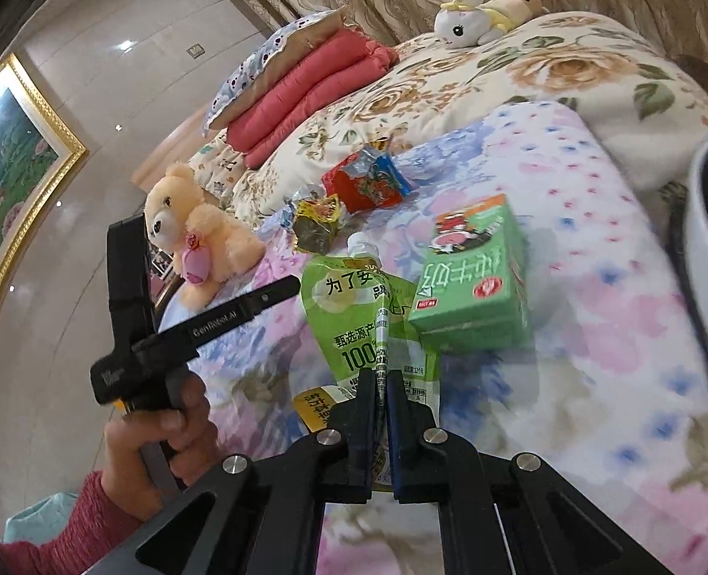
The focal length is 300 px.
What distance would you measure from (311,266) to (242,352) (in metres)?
0.19

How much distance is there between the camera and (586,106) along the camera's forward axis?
8.54 inches

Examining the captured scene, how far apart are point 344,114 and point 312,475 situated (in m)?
0.68

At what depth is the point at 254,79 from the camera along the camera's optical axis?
730 millimetres

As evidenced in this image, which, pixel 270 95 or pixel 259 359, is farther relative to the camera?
pixel 270 95

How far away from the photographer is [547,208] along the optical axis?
0.546 ft

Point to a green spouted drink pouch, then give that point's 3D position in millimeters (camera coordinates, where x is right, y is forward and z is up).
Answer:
(355, 315), at (1, 144, -13)

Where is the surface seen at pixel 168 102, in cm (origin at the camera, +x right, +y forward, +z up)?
(-94.2, 109.7, 92.2)

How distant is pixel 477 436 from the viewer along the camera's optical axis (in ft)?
0.39

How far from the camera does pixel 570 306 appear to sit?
0.401 feet

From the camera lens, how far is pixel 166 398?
162 mm

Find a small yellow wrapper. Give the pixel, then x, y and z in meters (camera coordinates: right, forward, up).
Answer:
(316, 407), at (-0.018, 0.131, -0.055)

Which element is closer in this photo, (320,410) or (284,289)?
(320,410)

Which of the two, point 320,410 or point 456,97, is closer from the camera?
point 320,410

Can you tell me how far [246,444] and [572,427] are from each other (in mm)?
222

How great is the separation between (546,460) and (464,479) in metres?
0.07

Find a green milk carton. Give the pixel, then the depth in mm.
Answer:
(473, 286), 123 mm

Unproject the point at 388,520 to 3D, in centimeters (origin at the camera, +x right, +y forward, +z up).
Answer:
(1.4, 10.7, -10.5)

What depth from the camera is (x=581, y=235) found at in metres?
0.14

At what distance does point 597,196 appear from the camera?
0.14 meters
